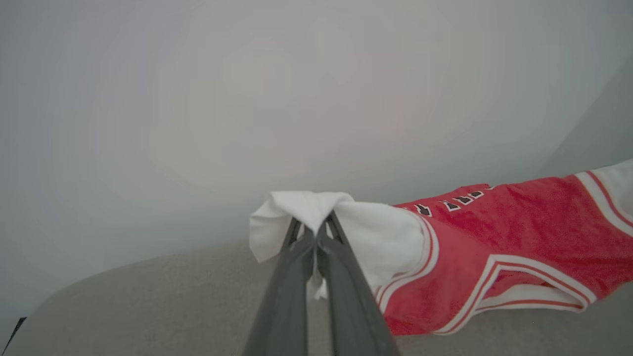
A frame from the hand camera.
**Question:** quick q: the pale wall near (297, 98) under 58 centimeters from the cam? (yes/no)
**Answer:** Yes

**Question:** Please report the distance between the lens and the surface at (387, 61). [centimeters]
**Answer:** About 29.5 centimeters

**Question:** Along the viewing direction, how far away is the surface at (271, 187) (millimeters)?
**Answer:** About 367 millimeters

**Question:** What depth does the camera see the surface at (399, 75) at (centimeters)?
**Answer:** About 31.1 centimeters

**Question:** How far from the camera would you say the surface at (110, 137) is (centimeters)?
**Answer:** About 26.5 centimeters

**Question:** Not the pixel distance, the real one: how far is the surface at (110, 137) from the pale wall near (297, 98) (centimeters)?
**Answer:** About 21.6 centimeters

